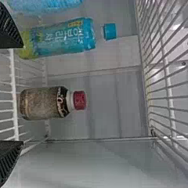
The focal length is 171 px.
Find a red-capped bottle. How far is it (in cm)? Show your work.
Pixel: (44, 102)
Edges: (19, 105), (86, 100)
Span in pixels = √((86 - 19)² + (105 - 100)²) = 67 px
Actual span ≈ 13.2 cm
Distance from the camera = focal length · actual span / span in pixels = 171 · 13.2 / 67 = 33.7 cm
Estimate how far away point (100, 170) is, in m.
0.243
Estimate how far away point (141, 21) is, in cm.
45.1
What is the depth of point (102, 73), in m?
0.495
